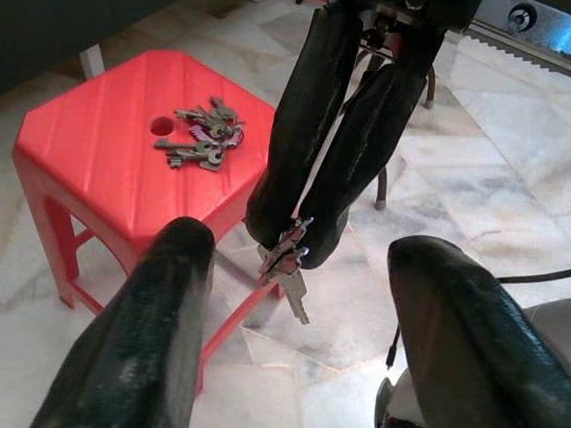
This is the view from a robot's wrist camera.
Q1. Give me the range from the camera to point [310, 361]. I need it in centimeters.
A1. 81.6 centimeters or so.

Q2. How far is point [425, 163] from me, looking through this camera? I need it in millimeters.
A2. Estimated at 1184 millimeters.

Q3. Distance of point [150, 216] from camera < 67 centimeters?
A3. yes

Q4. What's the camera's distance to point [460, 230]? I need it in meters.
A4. 1.064 meters.

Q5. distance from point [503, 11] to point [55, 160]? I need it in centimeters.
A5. The distance is about 47.4 centimeters.

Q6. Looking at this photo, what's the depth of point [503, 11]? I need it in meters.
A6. Maybe 0.100 meters.

